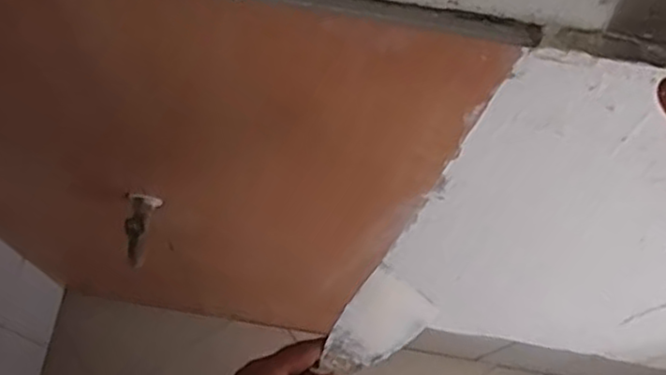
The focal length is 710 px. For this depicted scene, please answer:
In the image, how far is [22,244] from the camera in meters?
1.201

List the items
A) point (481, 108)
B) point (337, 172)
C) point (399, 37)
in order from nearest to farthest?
1. point (399, 37)
2. point (481, 108)
3. point (337, 172)

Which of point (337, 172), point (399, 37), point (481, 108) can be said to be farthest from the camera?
point (337, 172)

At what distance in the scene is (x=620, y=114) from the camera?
0.502m

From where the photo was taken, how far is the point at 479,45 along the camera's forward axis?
442 millimetres

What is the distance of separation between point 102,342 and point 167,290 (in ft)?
1.127

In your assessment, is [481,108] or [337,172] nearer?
[481,108]

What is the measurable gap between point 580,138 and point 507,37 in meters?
0.144

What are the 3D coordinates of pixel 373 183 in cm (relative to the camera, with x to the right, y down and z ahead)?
(3.8, -0.2, 70.5)

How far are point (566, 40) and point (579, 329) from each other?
89.1 cm

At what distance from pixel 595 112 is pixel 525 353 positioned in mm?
1239

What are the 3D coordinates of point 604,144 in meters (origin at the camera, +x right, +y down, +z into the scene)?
(0.199, -0.030, 0.540)

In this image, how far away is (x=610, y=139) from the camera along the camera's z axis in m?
0.531

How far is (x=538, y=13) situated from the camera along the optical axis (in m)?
0.431

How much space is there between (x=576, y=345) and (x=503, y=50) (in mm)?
935

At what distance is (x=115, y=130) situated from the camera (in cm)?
73.6

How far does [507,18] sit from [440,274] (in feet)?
1.793

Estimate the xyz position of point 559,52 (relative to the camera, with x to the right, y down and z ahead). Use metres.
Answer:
(0.134, -0.078, 0.437)

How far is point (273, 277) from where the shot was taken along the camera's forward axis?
128.1 cm

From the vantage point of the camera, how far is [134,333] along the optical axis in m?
1.543

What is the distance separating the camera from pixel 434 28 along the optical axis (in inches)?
17.24

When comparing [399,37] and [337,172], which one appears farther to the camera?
[337,172]
